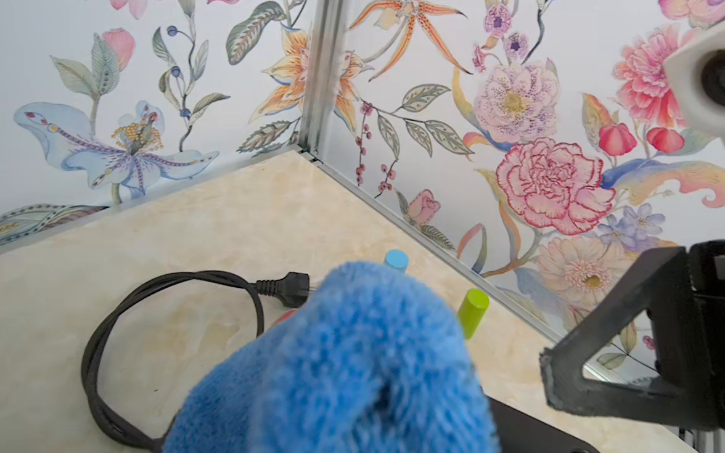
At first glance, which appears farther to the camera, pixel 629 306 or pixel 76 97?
pixel 76 97

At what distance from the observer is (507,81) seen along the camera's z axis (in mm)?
525

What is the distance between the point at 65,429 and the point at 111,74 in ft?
1.083

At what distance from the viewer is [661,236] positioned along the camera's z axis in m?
0.468

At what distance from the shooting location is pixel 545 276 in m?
0.594

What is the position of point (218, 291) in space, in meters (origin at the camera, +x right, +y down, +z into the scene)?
(-0.153, 0.065, 0.503)

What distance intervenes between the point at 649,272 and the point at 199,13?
21.90 inches

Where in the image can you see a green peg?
(471, 310)

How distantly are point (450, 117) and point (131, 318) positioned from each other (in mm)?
450

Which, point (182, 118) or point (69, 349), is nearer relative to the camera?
point (69, 349)

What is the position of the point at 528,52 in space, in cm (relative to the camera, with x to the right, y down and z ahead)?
(21.4, -21.1, 49.2)

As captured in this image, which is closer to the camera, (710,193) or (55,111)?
(710,193)

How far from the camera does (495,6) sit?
49.9 cm

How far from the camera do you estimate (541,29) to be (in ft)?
1.549

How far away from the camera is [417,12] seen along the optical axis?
0.575 meters

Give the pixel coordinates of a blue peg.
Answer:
[396,258]

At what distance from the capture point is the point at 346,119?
74.1cm

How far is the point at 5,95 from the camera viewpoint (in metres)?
0.444

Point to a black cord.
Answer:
[98, 342]

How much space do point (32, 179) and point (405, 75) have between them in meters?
0.461
